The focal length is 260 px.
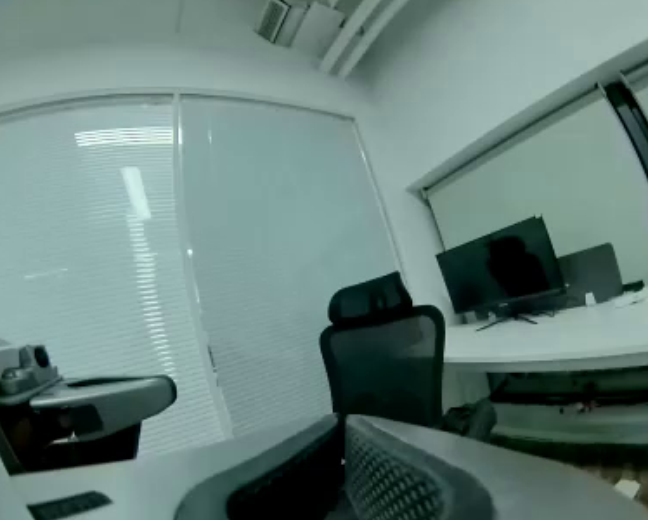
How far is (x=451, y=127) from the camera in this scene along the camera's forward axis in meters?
1.594

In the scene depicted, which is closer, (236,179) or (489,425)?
(489,425)

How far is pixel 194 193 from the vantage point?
1230 millimetres

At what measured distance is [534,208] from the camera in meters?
1.321

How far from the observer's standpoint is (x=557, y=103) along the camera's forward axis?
1.069 metres

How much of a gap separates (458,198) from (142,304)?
2.023 meters

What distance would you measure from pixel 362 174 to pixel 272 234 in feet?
2.868

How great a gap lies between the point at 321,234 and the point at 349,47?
1691 mm

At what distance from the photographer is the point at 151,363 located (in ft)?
2.996

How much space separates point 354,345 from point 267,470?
3.437ft

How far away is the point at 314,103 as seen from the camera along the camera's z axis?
1.824 meters

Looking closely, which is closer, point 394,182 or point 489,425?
point 489,425

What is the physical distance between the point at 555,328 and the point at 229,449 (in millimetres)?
1275

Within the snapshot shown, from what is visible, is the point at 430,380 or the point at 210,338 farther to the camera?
the point at 210,338

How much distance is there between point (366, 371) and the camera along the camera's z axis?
982 mm

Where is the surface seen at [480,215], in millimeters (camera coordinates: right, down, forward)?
(1079, -322, 1644)

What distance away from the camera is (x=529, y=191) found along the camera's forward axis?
1.334 meters

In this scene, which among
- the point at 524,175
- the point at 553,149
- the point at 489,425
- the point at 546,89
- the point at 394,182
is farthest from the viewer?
the point at 394,182

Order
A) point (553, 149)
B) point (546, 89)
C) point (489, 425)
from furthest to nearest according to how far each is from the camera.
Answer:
point (553, 149) → point (546, 89) → point (489, 425)

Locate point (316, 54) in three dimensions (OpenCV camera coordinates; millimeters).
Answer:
(-89, -1838, 2056)

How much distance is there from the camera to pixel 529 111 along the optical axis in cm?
117.2

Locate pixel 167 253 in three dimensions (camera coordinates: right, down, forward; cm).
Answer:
(-69.5, -3.5, 108.3)

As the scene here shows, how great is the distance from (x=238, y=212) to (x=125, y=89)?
3.355 ft
